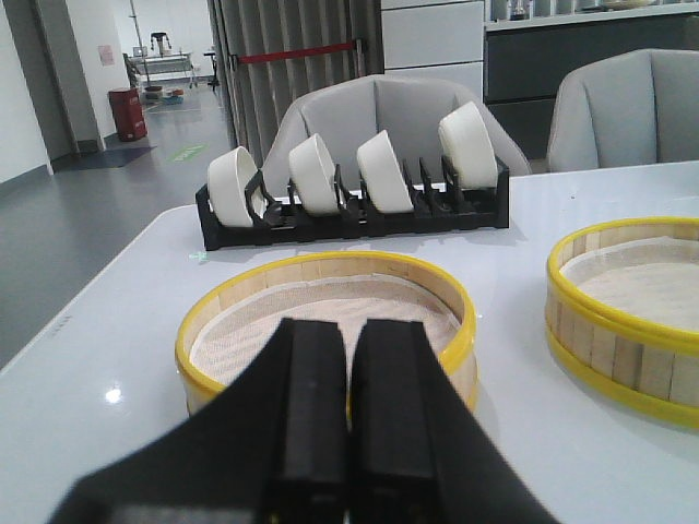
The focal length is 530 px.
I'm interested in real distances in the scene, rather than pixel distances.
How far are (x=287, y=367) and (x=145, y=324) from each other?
1.638ft

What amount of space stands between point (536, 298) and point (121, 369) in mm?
393

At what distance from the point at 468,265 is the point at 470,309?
0.729ft

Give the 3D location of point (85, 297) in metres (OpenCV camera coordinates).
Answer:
(-0.303, 0.068, 0.618)

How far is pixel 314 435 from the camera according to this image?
8.1 centimetres

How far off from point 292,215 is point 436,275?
36.7 centimetres

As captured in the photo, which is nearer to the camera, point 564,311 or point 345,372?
point 345,372

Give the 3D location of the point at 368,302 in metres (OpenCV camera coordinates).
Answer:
(0.017, 0.060, 0.488)

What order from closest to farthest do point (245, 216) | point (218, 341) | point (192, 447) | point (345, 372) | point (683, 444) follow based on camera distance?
point (192, 447) < point (345, 372) < point (683, 444) < point (218, 341) < point (245, 216)

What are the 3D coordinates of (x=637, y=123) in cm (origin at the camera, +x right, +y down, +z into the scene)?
(55.2, -21.9, 104.0)

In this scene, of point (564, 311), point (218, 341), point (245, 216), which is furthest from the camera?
point (245, 216)

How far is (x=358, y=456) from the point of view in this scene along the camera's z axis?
0.077 m

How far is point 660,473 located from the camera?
1.055ft

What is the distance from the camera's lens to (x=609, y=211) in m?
0.724

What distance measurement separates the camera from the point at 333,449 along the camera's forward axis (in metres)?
0.078

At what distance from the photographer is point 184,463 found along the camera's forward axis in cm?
6.8

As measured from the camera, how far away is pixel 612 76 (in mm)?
1048

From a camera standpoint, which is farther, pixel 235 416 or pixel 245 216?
pixel 245 216

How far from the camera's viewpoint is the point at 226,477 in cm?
6.6

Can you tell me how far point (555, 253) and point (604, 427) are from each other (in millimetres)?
153

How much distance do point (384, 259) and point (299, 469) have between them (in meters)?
0.420

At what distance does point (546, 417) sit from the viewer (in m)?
0.373

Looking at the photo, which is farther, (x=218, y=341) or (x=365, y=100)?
(x=365, y=100)
